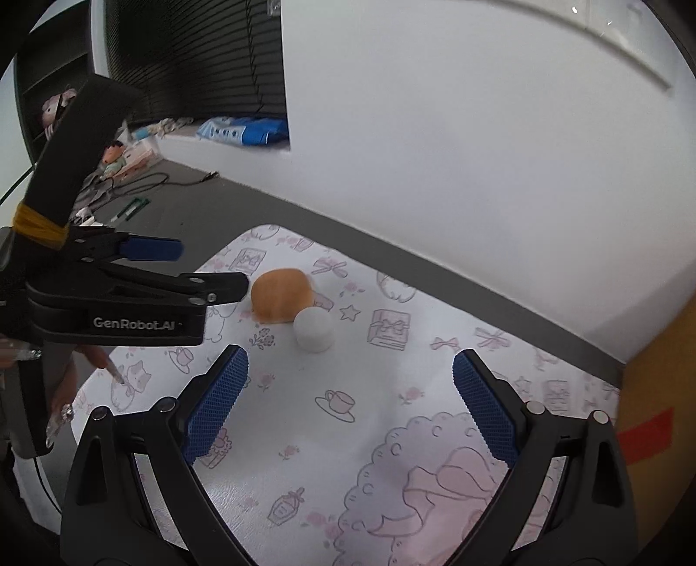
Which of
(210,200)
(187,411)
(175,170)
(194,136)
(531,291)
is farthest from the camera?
(175,170)

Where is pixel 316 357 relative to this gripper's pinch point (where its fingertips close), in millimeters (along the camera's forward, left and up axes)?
(98, 31, -36)

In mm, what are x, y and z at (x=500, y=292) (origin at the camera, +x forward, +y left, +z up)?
(272, -173, -19)

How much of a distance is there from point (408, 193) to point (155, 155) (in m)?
0.795

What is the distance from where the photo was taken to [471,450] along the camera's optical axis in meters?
0.166

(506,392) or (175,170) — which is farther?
(175,170)

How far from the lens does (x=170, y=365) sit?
0.211 metres

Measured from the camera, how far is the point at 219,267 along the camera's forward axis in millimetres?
300

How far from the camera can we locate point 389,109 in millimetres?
215

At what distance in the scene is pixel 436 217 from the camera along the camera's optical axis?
0.267 meters

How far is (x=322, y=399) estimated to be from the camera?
20.1cm

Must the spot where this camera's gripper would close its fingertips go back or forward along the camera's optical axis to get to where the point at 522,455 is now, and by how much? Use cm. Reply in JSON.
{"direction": "back", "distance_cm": 8.2}

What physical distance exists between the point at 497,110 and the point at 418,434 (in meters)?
0.265

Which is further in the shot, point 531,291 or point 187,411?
point 531,291

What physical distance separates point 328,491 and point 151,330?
0.163 meters

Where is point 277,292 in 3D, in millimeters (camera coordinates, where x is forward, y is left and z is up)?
(254, 70, -17)

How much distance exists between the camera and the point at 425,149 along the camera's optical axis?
0.735ft

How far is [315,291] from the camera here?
0.276 metres

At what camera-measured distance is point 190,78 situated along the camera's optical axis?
1.246 ft

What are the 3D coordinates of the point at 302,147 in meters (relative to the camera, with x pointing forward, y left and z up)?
(0.307, 0.059, 0.161)

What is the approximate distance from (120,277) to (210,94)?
19.51 inches

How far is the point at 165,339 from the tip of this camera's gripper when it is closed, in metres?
0.088

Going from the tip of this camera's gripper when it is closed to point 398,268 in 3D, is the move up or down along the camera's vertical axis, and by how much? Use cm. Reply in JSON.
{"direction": "up", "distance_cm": 4.4}

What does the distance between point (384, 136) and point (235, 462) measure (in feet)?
1.050

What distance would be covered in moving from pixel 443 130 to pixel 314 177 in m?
0.182

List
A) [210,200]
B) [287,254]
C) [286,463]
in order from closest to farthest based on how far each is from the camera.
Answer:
[286,463]
[287,254]
[210,200]
